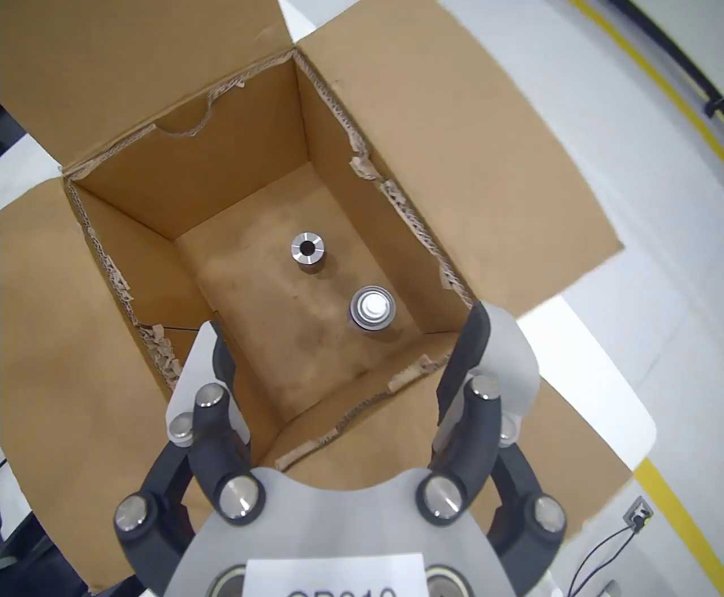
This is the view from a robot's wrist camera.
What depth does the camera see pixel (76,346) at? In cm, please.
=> 18.8 centimetres
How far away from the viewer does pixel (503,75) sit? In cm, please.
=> 21.5 centimetres
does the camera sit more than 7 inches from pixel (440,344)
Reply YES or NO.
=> YES
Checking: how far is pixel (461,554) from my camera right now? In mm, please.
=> 50 millimetres
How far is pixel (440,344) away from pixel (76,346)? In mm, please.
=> 287 millimetres
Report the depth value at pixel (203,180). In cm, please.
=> 30.4 centimetres
